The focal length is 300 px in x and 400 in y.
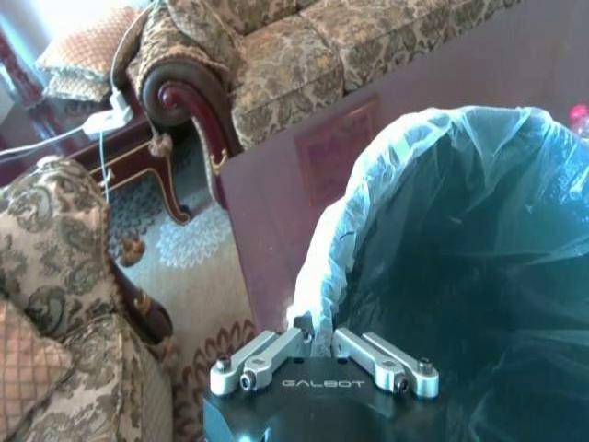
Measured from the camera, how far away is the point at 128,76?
134.1 centimetres

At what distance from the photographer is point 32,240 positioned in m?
0.756

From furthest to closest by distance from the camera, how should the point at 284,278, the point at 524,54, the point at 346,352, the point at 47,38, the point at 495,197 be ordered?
1. the point at 47,38
2. the point at 524,54
3. the point at 284,278
4. the point at 495,197
5. the point at 346,352

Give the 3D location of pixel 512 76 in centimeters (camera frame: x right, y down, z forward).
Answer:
(61.6, -32.0, 86.3)

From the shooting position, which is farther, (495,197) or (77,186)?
(77,186)

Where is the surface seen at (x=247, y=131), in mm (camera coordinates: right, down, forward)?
(-231, -305, 1309)

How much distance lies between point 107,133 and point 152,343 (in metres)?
0.709

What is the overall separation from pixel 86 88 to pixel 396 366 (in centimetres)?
171.4

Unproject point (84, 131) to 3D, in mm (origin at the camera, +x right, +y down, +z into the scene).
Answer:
(-941, -303, 1290)

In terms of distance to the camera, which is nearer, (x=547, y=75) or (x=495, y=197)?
(x=495, y=197)

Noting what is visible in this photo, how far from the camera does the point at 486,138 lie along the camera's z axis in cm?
20.4

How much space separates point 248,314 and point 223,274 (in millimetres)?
222

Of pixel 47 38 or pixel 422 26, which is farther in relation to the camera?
pixel 47 38

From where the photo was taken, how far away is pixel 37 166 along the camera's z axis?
86.5 cm

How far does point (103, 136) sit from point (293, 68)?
2.758 feet

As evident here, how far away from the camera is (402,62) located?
4.549 feet

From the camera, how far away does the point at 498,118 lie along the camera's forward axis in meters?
0.200

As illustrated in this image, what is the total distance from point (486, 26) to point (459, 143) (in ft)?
3.701

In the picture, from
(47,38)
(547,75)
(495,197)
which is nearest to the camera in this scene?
(495,197)

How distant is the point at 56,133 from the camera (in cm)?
137.3

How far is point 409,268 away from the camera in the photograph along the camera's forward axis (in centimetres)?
24.7

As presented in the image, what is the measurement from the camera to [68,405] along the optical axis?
67.6 centimetres

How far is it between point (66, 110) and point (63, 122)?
8.7cm
